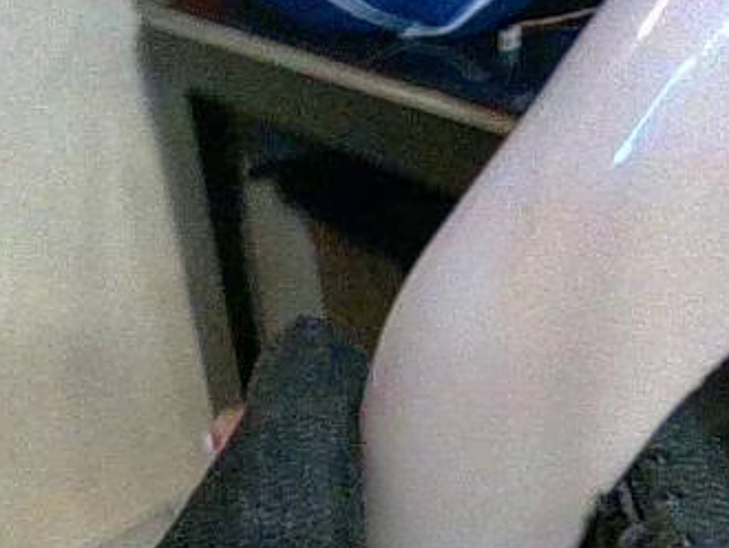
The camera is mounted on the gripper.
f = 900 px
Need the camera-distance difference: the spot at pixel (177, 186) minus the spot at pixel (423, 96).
0.403 metres
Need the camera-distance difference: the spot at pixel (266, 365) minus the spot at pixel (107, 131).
-0.860 metres
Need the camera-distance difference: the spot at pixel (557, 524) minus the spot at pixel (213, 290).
-0.927 metres
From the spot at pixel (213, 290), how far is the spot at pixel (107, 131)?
0.203 metres
